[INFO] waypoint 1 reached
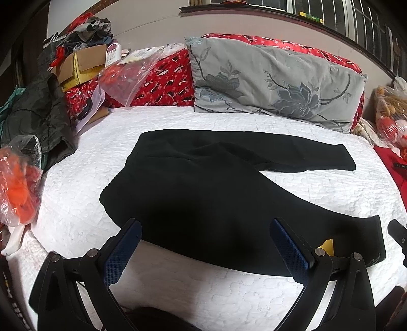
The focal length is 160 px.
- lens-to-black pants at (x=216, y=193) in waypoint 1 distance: 23.2 cm
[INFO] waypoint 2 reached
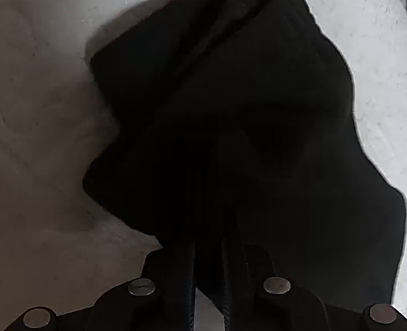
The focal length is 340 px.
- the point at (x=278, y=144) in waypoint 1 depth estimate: 31.1 cm
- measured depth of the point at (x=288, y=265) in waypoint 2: 16.3 cm
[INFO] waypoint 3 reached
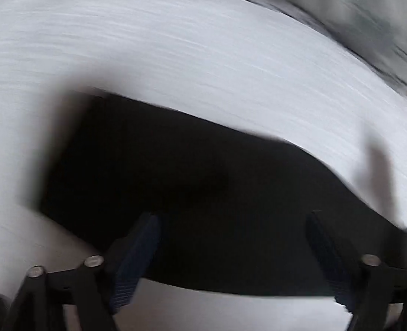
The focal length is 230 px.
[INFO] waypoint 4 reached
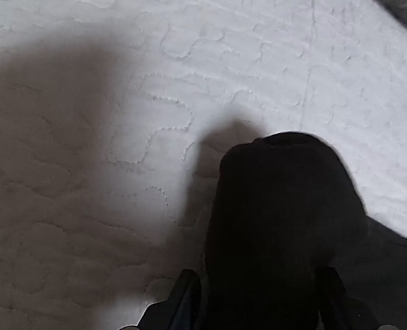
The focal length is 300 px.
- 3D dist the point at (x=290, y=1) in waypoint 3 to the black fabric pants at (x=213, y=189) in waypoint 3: 35.1 cm
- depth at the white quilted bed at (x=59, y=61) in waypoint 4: 9.4 cm
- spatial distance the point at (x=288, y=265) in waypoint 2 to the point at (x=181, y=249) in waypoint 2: 8.8 cm
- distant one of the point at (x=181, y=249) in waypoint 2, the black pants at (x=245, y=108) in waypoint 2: the black pants at (x=245, y=108) in waypoint 2
